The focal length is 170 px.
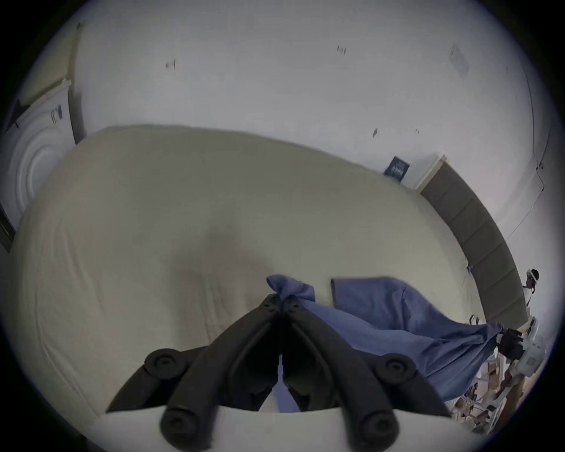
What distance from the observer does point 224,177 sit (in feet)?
1.268

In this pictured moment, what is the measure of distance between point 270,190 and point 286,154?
0.244m

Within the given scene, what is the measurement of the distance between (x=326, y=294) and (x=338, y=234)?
0.504ft

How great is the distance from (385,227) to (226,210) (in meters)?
0.455

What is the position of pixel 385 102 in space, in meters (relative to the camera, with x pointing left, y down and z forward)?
(-0.495, -0.598, 0.552)

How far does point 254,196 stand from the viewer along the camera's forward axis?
1.225 feet

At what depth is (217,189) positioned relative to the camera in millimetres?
355

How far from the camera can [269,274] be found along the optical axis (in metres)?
0.265

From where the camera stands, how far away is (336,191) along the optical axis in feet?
1.644

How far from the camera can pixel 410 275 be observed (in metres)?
0.362

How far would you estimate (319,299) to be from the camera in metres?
0.261

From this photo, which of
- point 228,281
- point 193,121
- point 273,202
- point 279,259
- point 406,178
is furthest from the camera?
point 406,178

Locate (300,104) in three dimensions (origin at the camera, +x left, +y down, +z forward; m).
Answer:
(-0.075, -0.519, 0.582)

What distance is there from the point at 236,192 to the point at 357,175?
0.541 m

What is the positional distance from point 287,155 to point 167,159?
40.3 cm

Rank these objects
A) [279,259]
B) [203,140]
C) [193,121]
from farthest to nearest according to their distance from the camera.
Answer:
[193,121] → [203,140] → [279,259]

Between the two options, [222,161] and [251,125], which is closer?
[222,161]

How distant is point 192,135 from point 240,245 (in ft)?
1.686

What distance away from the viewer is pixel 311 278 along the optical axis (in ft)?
0.930

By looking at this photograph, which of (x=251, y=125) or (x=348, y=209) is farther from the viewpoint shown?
(x=251, y=125)

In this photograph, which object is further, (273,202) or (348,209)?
(348,209)

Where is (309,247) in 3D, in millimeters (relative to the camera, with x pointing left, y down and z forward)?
(-53, 40, 327)

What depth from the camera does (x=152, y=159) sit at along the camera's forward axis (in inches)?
14.23
